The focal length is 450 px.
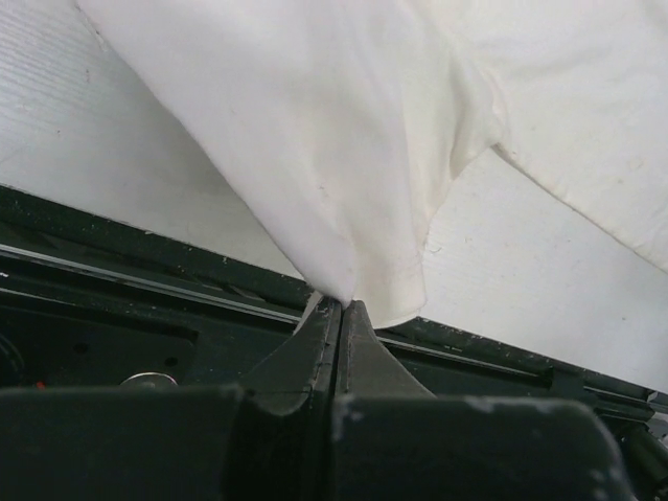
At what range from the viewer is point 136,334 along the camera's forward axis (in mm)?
218

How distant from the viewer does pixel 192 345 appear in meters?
0.23

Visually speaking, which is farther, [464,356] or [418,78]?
[464,356]

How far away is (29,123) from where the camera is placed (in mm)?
167

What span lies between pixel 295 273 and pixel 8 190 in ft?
0.41

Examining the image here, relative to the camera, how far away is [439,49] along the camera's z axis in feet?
0.66

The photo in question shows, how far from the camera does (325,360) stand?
91 mm

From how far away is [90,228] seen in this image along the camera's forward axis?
194 millimetres

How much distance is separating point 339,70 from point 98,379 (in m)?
0.18

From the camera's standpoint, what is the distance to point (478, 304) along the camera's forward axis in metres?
0.30

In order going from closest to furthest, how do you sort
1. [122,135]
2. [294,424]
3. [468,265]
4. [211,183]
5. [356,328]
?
1. [294,424]
2. [356,328]
3. [122,135]
4. [211,183]
5. [468,265]

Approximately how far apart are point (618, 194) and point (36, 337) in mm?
339

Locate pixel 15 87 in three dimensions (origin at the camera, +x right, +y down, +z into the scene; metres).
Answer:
(-0.108, -0.056, 0.160)

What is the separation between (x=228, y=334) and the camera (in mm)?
238

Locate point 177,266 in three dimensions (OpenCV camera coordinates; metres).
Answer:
(-0.072, 0.007, 0.214)

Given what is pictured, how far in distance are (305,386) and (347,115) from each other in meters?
0.13

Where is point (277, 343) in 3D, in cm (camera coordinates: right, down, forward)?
(-3.1, 5.1, 25.2)

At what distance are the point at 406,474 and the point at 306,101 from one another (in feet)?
0.54

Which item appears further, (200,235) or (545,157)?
(545,157)

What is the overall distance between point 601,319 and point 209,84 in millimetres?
351

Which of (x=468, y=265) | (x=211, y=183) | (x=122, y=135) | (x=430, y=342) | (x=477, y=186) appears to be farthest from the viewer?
(x=430, y=342)

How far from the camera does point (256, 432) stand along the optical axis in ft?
0.14

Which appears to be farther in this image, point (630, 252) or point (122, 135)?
point (630, 252)
